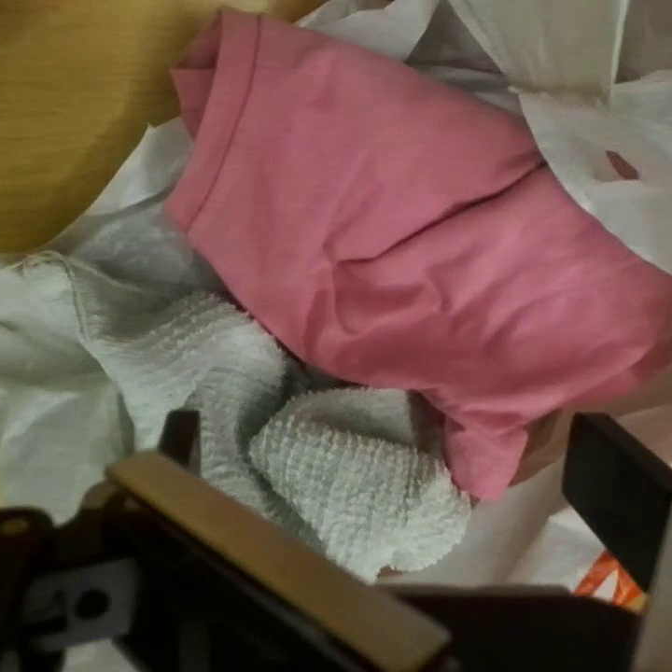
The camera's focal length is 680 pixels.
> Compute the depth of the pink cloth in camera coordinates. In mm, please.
Estimated at 244 millimetres.
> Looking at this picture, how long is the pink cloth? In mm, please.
close to 196 millimetres
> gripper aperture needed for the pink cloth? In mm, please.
111 millimetres wide.
